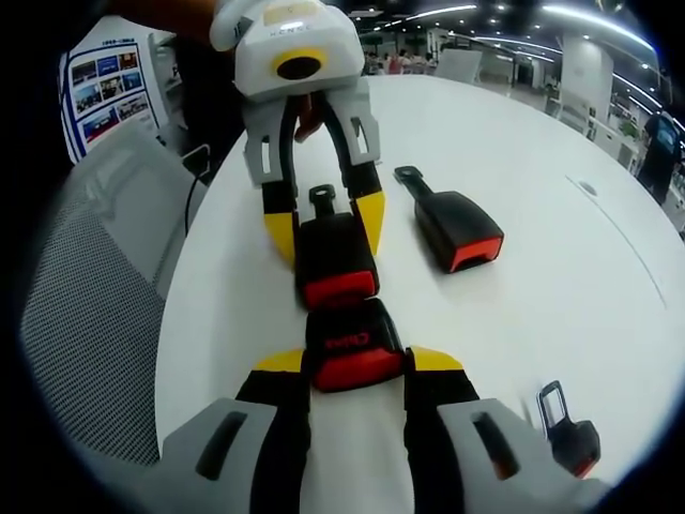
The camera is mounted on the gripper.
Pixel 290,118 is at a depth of fourteen centimetres.
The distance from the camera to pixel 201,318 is fifteen centimetres.
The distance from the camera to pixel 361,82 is twelve centimetres.
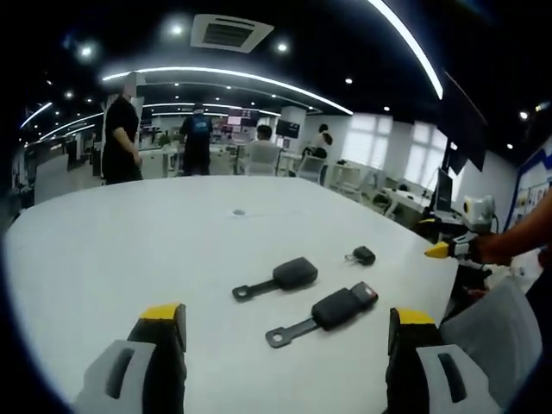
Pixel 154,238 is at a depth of thirty-seven centimetres.
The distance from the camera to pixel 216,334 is twenty centimetres.
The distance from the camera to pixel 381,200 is three hundred eight centimetres.
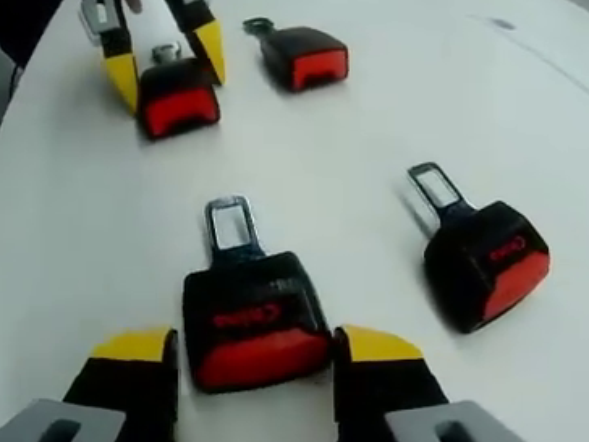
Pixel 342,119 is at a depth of twenty-two centimetres.
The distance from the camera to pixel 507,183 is nineteen centimetres.
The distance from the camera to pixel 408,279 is fifteen centimetres.
